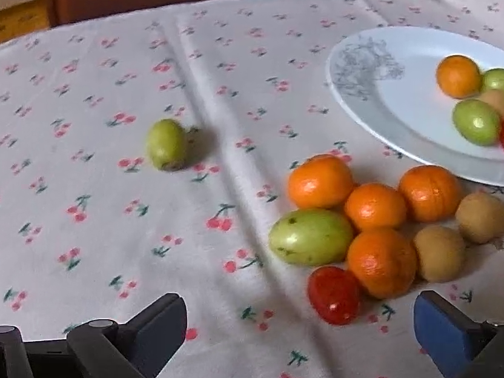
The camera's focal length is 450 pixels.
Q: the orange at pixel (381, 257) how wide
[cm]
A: 2.9 centimeters.
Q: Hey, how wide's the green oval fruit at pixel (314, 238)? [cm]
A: 2.5 centimeters.
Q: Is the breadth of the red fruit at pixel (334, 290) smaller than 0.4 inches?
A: No.
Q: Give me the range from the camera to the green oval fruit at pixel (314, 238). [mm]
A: 198 millimeters.
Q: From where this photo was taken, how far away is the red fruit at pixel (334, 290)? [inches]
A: 7.2 inches.
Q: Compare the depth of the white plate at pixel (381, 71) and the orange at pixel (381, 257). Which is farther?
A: The white plate.
